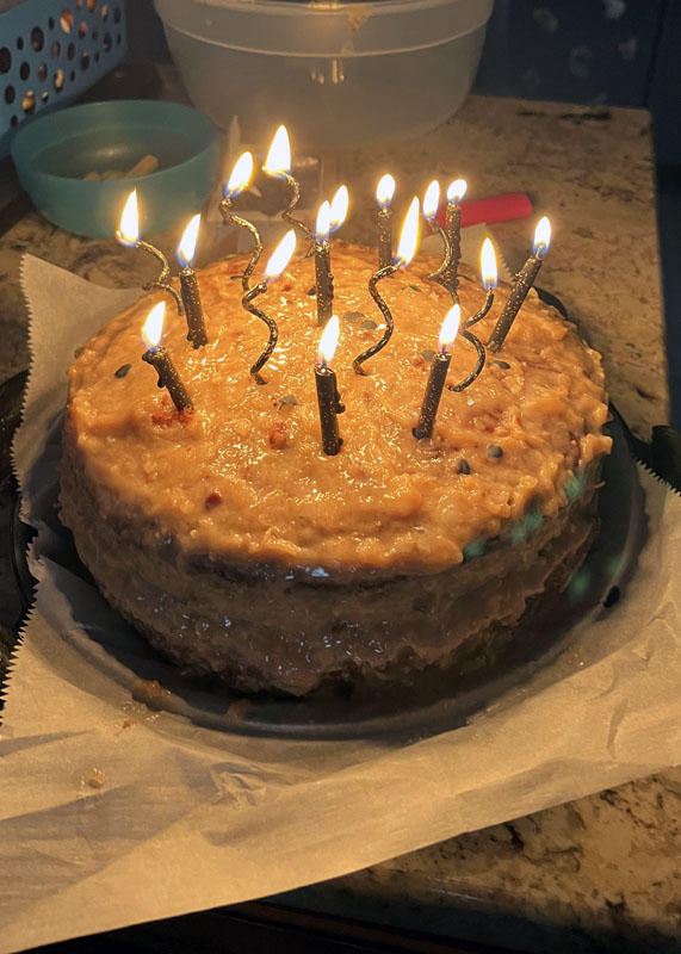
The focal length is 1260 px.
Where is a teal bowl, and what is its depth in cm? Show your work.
Location: (119, 149)
Edges: (17, 168), (217, 159)
Size in the image = √((217 − 17)² + (168 − 159)²) = 200 px
Physical size ≈ 14.1 cm
Depth = focal length × physical size ÷ size in the image = 1260 × 14.1 ÷ 200 = 88.8 cm
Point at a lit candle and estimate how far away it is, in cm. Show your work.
Location: (388, 271)
Edges: (361, 373), (418, 199)
Size in the image = √((418 − 361)² + (373 − 199)²) = 183 px
Physical size ≈ 7.6 cm
Depth = focal length × physical size ÷ size in the image = 1260 × 7.6 ÷ 183 = 52.3 cm
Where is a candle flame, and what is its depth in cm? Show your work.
Location: (408, 236)
Edges: (402, 267), (416, 197)
Size in the image = √((416 − 402)² + (267 − 197)²) = 71 px
Physical size ≈ 3.0 cm
Depth = focal length × physical size ÷ size in the image = 1260 × 3.0 ÷ 71 = 53.2 cm
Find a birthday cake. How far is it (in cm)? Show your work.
Location: (347, 518)
Edges: (61, 503), (600, 460)
Size in the image = √((600 − 61)² + (503 − 460)²) = 541 px
Physical size ≈ 21.8 cm
Depth = focal length × physical size ÷ size in the image = 1260 × 21.8 ÷ 541 = 50.8 cm
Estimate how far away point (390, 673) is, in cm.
50.5
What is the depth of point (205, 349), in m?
0.548
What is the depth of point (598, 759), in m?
0.482
